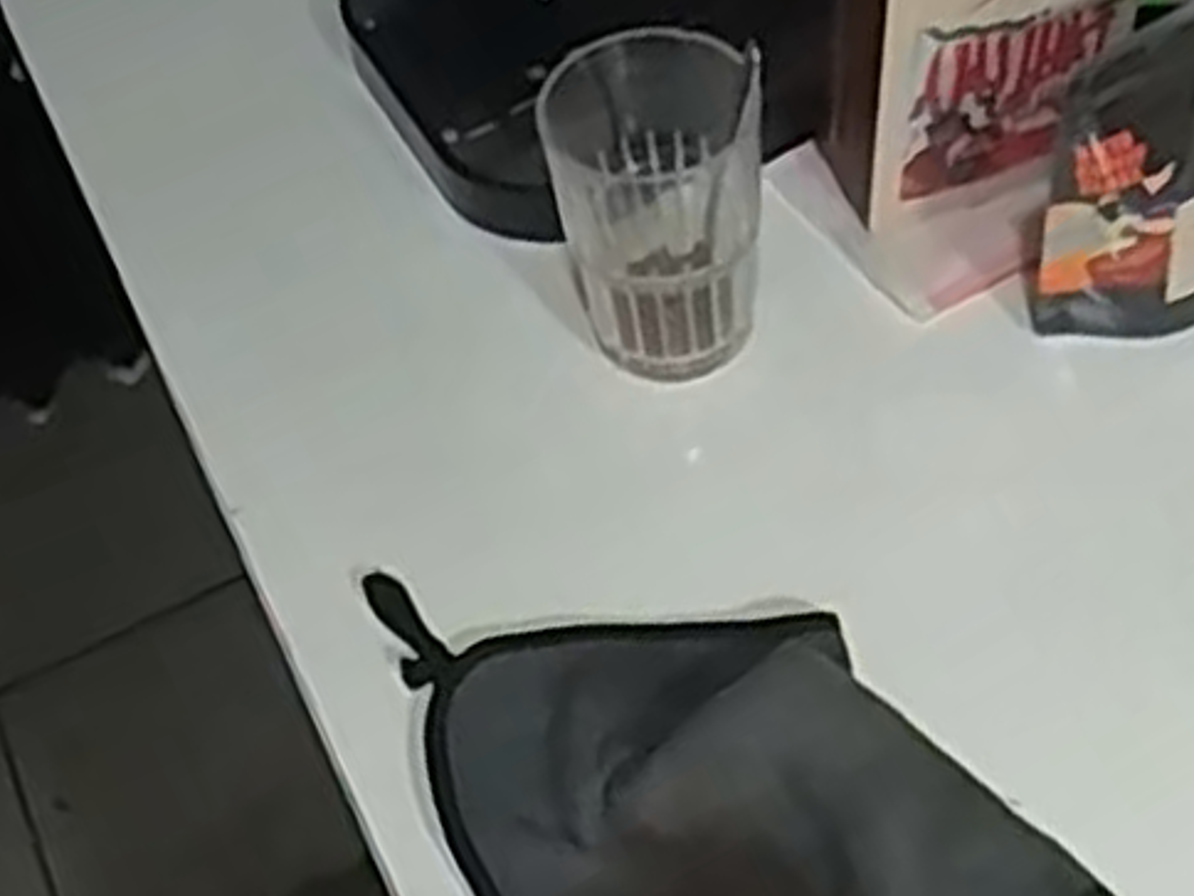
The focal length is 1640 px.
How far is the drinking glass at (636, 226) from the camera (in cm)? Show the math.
Opposite edges: (654, 27), (654, 382)
Real span ≈ 13.6 cm
Apparent span = 382 - 27 = 355 px
Depth = focal length · real span / apparent span = 1640 · 13.6 / 355 = 62.8 cm
